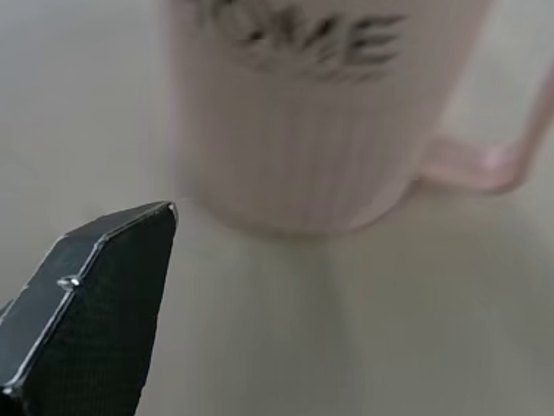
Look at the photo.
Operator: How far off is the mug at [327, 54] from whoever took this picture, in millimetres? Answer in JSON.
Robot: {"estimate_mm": 109}
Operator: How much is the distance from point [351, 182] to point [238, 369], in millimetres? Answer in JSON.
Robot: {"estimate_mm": 54}
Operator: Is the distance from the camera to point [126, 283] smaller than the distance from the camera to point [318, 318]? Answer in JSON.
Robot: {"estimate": true}
